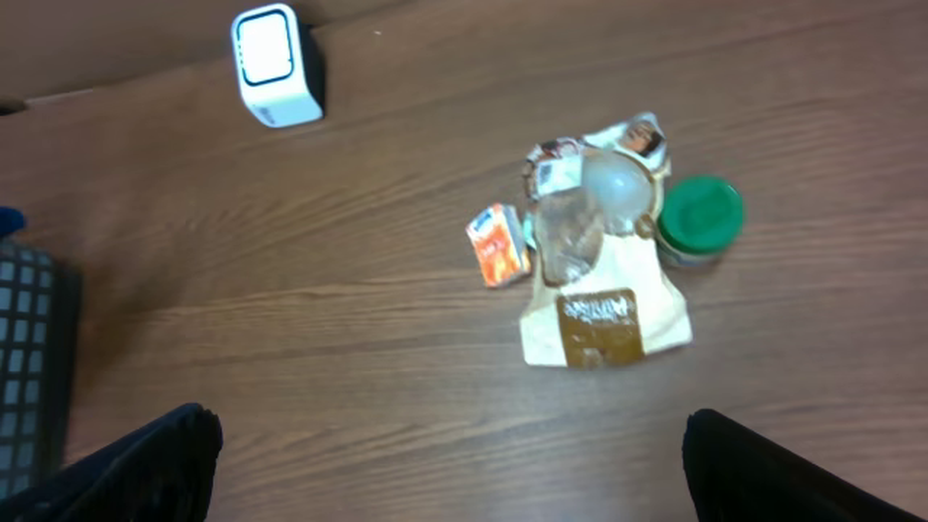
| fingertips to the orange packet at column 495, row 231 | 39 cm. |
| the green-lidded round jar at column 701, row 219 side relative to gripper (left/right) | Right. |
| the green-lidded round jar at column 701, row 219 along-axis offset from fingertips | 30 cm. |
